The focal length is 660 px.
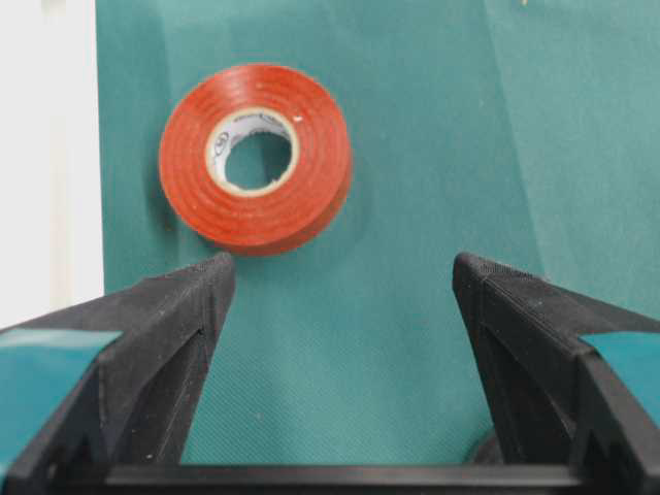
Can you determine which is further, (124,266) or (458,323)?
(124,266)

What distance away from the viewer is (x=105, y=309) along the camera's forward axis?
0.398ft

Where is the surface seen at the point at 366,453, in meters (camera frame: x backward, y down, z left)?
(-0.236, 0.076, -0.017)

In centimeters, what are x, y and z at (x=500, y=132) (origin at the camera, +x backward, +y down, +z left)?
(-26.2, -4.4, -7.2)

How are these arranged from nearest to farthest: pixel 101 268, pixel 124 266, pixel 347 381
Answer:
1. pixel 101 268
2. pixel 347 381
3. pixel 124 266

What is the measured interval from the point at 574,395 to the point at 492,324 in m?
0.040

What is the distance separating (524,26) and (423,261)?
11.0 cm

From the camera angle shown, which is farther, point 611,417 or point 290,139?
point 290,139

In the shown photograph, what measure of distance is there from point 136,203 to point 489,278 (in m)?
0.178

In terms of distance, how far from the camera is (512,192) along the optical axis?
0.837ft

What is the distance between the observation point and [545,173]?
25.5 centimetres

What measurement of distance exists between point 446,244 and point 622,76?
100 mm

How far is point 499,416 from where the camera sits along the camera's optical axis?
0.131 metres

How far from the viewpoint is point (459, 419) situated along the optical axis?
235mm

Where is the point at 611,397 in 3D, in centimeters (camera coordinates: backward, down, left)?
(-8.6, 2.0, -3.8)

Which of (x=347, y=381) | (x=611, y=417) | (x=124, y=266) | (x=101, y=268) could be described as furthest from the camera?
(x=124, y=266)

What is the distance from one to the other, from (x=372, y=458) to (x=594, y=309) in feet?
0.467

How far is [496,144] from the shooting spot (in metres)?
0.261

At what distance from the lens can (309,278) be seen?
255 millimetres

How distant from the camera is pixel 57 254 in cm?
26.9

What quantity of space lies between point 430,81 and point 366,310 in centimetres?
9.9

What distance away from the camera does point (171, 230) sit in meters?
0.267

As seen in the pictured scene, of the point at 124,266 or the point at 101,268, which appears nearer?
the point at 101,268
